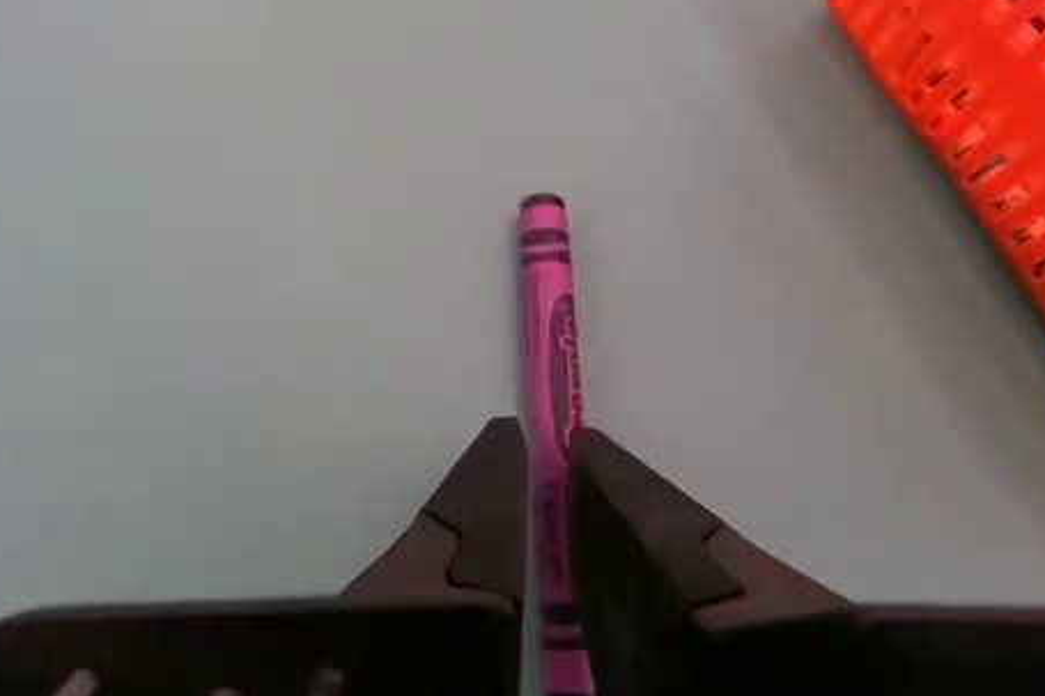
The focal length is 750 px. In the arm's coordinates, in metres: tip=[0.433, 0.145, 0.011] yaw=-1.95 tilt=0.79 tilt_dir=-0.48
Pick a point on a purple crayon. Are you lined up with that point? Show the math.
Purple crayon: at (545, 329)
Going straight down, the gripper lands at: (548, 480)
Offset right in the picture ≈ -0.001 m
Offset up in the picture ≈ 0.022 m
Picture right, in the arm's axes = (cos(yaw), sin(yaw)) = (cos(-1.95), sin(-1.95)) = (-0.370, -0.929)
Picture up, in the arm's axes = (-sin(yaw), cos(yaw)) = (0.929, -0.370)
Move = offset right · picture right + offset up · picture up = -0.001 · (-0.370, -0.929) + 0.022 · (0.929, -0.370) = (0.021, -0.007) m
Goal = tip + move = (0.433, 0.145) + (0.021, -0.007) = (0.454, 0.138) m
Length of the move = √(0.021² + (-0.007)²) = 0.022 m
Lined up (within 0.02 m)? 0.022 ≥ 0.02, so no
